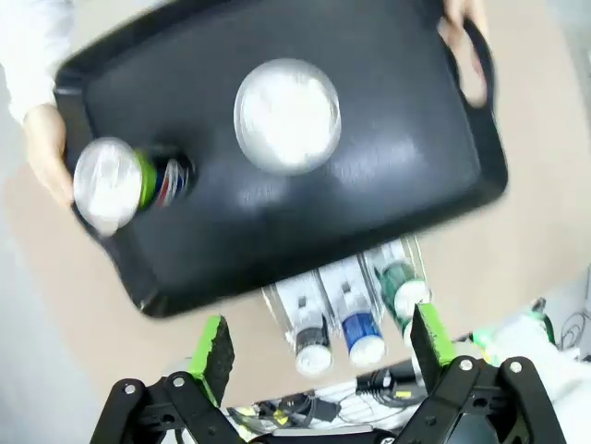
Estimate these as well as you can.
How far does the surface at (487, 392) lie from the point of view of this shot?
Approximately 8.0 cm
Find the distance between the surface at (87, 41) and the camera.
Approximately 44.5 cm
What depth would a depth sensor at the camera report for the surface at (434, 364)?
Approximately 9.9 cm
